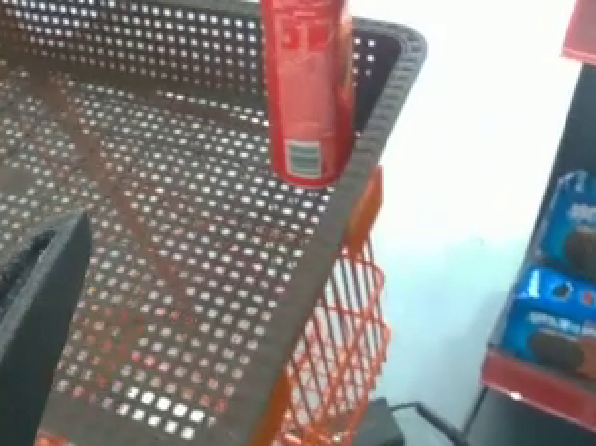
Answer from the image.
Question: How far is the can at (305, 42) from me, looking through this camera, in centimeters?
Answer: 38.5 cm from the camera.

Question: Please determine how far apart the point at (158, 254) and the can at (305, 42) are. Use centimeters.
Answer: Close to 18.1 cm.

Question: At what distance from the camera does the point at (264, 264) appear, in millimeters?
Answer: 451 mm or so.

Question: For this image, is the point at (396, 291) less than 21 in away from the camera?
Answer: no

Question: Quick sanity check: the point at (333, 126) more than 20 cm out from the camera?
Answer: yes

